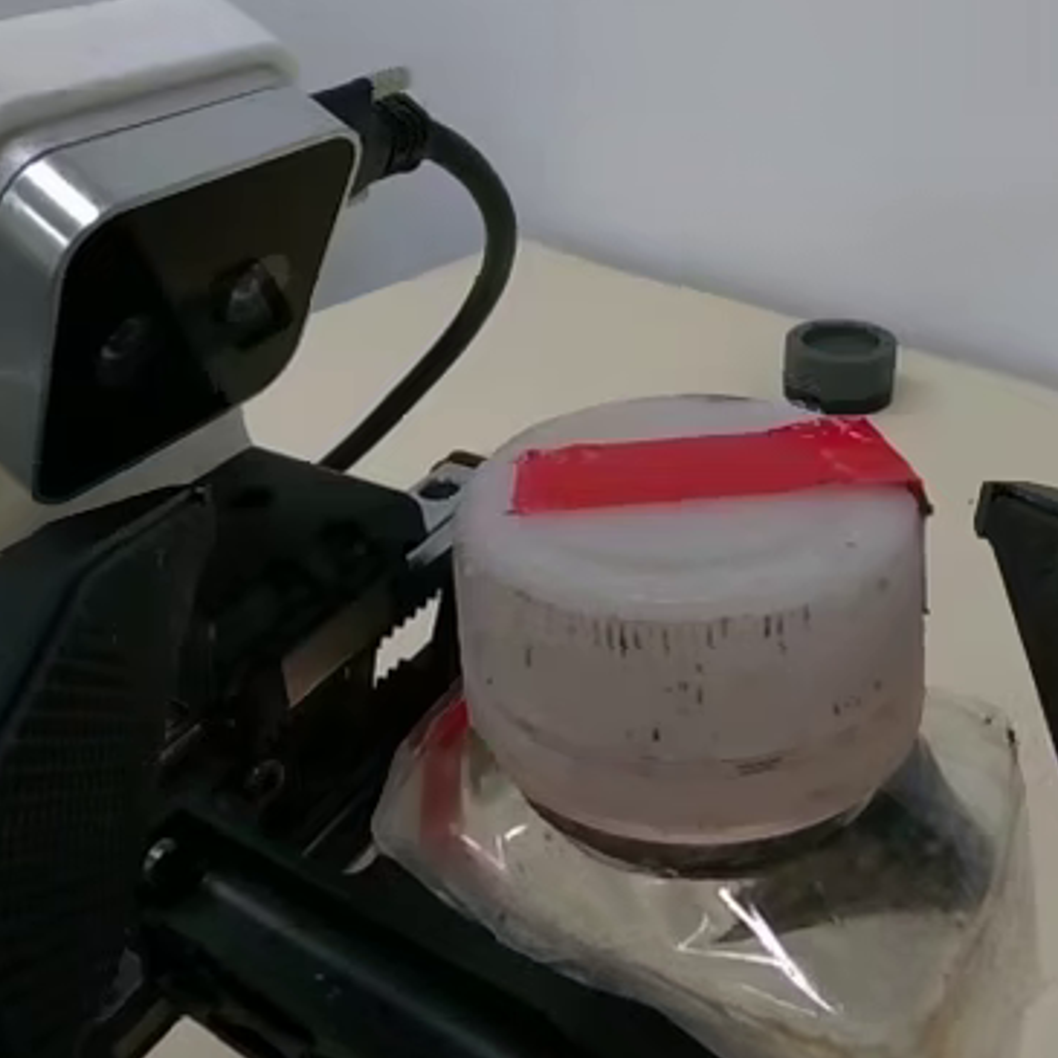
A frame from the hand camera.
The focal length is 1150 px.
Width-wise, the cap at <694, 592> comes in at 1.4 inches.
